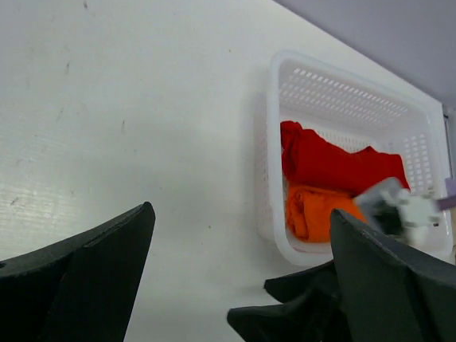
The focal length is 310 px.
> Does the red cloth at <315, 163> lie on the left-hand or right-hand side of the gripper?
right
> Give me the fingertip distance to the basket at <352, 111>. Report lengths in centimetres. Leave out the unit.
43.3
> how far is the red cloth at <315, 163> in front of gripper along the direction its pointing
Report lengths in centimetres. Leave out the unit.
21.6
